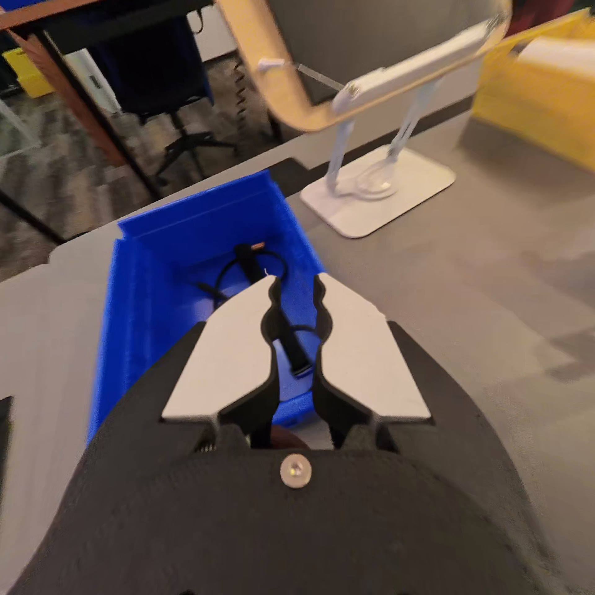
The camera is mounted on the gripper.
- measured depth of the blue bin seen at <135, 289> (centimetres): 29
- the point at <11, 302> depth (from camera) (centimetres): 44
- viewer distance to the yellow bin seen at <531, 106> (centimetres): 41
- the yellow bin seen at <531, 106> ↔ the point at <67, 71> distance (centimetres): 192
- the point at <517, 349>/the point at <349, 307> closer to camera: point at <349, 307>
